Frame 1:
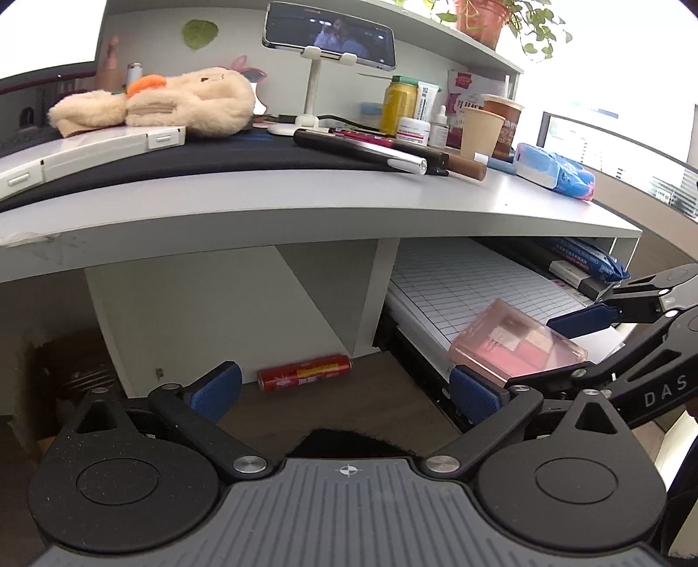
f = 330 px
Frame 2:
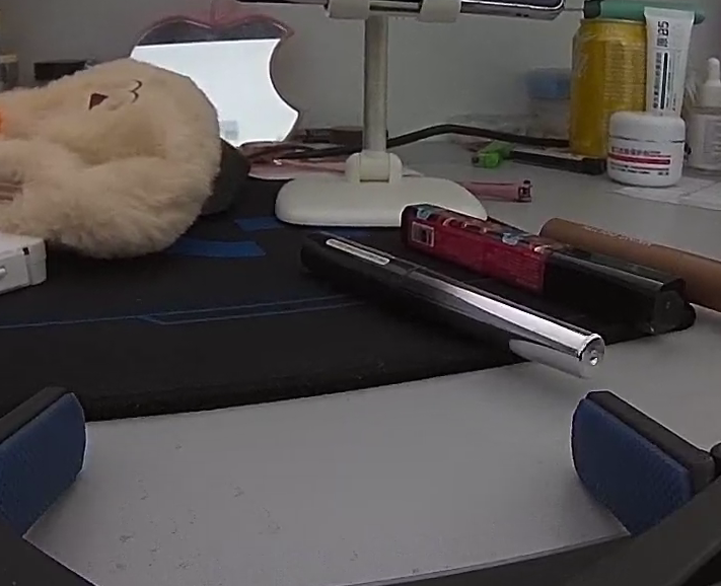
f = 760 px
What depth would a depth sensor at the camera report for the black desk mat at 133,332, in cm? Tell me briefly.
Approximately 21 centimetres.
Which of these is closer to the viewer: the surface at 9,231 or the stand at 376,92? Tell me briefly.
Should be the surface at 9,231.
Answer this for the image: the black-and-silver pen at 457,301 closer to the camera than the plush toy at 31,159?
Yes.
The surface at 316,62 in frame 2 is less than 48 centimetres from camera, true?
No.
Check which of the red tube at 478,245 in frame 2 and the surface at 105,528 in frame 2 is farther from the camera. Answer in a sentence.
The red tube at 478,245 in frame 2 is deeper.
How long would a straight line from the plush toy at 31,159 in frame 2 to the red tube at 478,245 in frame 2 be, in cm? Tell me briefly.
Roughly 17 centimetres in a straight line.
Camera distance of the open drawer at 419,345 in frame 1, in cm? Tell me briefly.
Roughly 21 centimetres from the viewpoint.
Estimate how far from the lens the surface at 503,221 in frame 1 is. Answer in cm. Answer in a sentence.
I'd estimate 19 centimetres.
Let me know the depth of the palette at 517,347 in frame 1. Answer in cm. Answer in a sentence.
The palette at 517,347 in frame 1 sits about 19 centimetres away.
